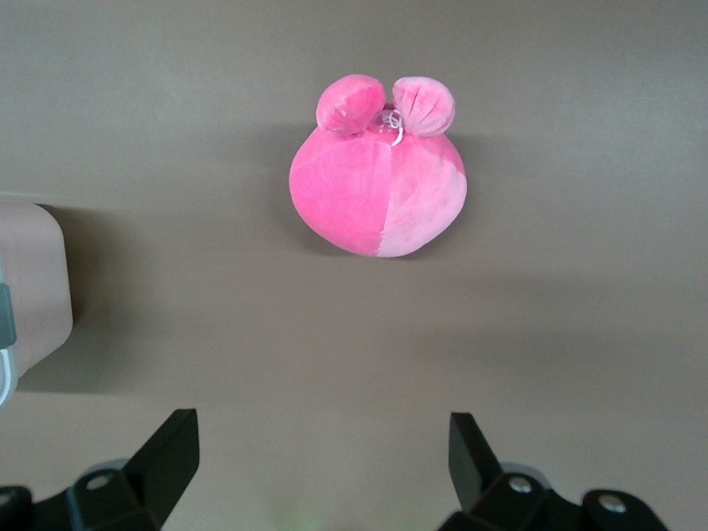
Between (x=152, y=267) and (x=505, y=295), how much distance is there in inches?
17.96

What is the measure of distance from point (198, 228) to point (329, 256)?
168 mm

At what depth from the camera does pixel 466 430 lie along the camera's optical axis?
0.430ft

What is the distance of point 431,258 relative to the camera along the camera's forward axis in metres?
0.54

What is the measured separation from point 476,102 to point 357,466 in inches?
20.09

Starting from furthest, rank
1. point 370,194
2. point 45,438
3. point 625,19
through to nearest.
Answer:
point 45,438
point 625,19
point 370,194

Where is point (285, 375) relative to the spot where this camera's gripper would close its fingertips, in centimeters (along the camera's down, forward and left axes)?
(8.7, 41.6, 8.5)

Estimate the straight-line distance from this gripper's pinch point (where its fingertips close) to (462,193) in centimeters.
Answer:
34.2

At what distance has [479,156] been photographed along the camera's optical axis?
51.4 cm

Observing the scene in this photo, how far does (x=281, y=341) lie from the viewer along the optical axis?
56.9cm

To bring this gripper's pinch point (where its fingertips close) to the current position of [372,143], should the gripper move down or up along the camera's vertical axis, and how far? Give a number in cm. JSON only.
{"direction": "up", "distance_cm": 16.6}

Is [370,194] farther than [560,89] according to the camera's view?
No

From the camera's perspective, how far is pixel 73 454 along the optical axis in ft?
2.00

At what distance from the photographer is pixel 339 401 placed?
0.59m

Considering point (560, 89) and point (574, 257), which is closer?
point (560, 89)

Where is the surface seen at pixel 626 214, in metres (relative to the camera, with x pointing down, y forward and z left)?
(-0.066, 0.527, -0.335)

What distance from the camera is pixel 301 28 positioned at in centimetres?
48.6

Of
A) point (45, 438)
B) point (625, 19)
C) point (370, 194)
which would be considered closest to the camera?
point (370, 194)

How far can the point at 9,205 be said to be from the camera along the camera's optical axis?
472 millimetres

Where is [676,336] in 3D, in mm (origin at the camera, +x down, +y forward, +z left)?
(92, 561, -423)

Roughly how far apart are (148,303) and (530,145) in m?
0.52

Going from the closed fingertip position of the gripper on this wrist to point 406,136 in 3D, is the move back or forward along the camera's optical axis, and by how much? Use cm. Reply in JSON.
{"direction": "forward", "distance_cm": 20.4}

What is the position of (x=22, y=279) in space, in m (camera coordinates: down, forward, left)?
(0.013, 0.448, 0.354)

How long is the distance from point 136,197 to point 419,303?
0.38 metres

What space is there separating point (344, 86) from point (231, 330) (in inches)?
14.21

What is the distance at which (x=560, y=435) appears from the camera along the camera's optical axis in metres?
0.59

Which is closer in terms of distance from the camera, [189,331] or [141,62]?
[141,62]
